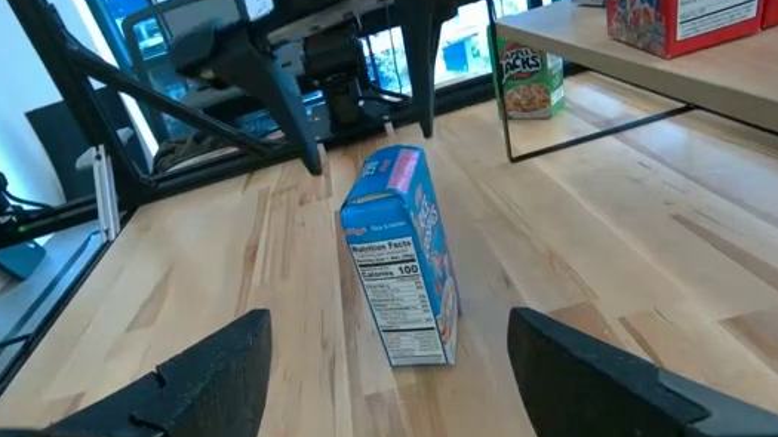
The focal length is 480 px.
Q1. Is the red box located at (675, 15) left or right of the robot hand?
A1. right

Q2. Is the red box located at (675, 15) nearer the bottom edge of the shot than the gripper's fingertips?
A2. no

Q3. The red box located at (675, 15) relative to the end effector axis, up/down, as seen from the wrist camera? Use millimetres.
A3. up by 79 mm

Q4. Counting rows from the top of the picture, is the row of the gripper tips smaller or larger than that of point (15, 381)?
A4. smaller

